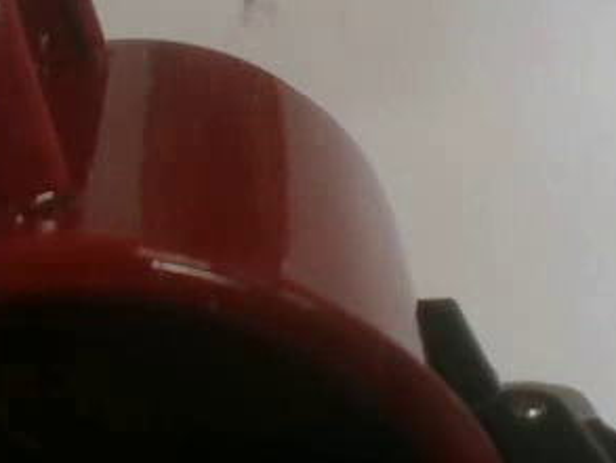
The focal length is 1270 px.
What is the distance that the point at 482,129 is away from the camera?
366 mm

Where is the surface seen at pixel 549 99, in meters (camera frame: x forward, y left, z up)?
(0.364, -0.067, 0.037)

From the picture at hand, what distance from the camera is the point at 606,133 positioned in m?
0.36

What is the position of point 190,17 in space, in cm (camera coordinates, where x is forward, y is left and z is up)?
(36.8, 3.4, 6.3)

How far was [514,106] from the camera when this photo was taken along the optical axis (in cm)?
36.5

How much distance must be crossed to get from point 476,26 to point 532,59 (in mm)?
18

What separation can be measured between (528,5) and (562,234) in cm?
6.5

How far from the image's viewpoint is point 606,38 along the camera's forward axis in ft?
1.19

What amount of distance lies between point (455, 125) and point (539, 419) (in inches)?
9.85

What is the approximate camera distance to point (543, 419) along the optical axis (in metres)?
0.12

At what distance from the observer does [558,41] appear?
363 mm

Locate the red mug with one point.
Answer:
(133, 350)

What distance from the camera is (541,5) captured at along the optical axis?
36.3 cm

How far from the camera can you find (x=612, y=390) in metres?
0.37
